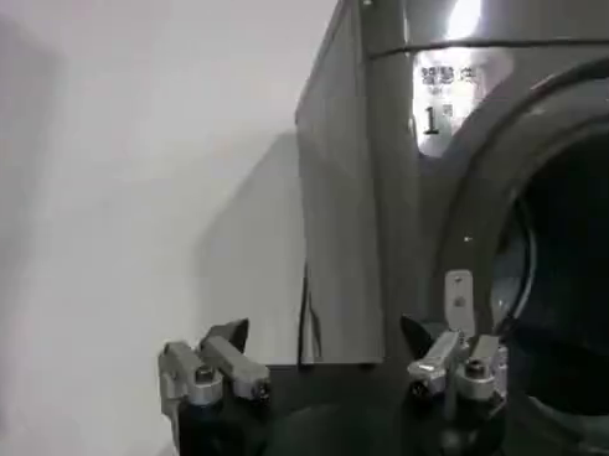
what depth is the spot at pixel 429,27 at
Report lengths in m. About 0.461 m.
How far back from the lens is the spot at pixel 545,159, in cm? About 49.8 cm.
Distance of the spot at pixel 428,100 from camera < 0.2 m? No.
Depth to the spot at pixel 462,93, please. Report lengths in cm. About 46.6 cm.
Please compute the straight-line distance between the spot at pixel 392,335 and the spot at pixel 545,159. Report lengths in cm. About 28.7 cm.
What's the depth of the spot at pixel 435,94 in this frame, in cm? About 46.4 cm.
